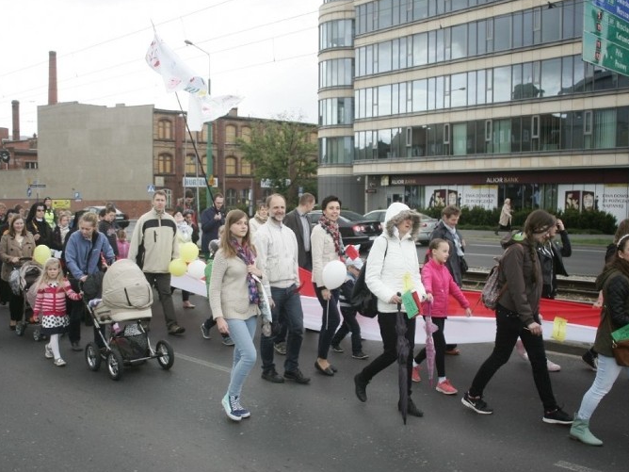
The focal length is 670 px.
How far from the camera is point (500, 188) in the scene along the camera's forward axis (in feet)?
152

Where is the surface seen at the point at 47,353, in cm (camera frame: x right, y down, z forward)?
(-326, 144, 809)

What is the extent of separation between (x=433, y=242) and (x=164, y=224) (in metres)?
4.23

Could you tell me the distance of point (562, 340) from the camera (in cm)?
792

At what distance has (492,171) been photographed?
46.5 metres

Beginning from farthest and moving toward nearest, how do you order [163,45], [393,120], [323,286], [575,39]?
1. [393,120]
2. [575,39]
3. [163,45]
4. [323,286]

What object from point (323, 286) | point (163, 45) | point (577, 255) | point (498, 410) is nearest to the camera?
point (498, 410)

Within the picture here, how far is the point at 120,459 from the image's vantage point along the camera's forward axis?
196 inches

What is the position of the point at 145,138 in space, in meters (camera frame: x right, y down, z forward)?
(-16.87, -9.77, 66.79)

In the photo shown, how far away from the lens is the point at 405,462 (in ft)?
16.4

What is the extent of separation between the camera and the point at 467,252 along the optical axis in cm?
2456

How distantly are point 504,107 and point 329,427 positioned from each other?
42431mm

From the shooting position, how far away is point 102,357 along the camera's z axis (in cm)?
756

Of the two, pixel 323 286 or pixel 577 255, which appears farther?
pixel 577 255

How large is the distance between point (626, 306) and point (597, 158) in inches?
1526

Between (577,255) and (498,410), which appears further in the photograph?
(577,255)

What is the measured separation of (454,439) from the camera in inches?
216

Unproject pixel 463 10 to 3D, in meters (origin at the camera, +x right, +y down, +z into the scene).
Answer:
(10.11, -15.26, 46.30)

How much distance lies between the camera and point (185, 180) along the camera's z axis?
3440cm

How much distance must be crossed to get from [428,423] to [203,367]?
292cm

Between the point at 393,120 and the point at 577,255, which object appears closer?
the point at 577,255

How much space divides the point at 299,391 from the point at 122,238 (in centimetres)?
747

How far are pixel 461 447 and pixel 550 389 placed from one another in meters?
1.10
